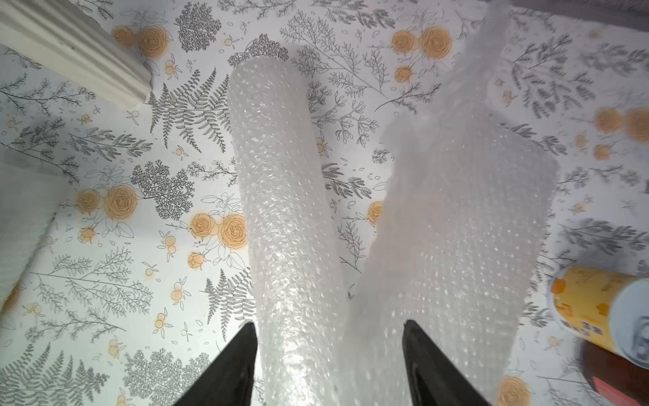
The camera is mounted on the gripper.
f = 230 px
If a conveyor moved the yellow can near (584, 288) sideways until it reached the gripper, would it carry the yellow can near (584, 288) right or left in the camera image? left
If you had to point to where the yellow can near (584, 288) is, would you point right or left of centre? right
